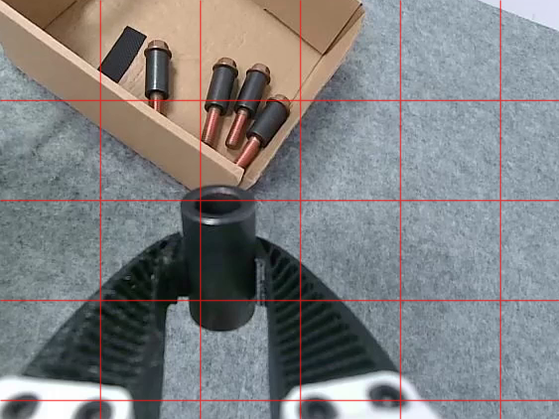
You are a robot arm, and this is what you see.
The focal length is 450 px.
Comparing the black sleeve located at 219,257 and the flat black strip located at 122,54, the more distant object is the flat black strip.
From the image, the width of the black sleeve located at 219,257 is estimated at 2.0 cm.
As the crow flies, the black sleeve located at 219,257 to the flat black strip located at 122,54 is 26.9 cm.
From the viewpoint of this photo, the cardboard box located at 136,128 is 28.9 cm away.
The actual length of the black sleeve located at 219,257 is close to 4.3 cm.
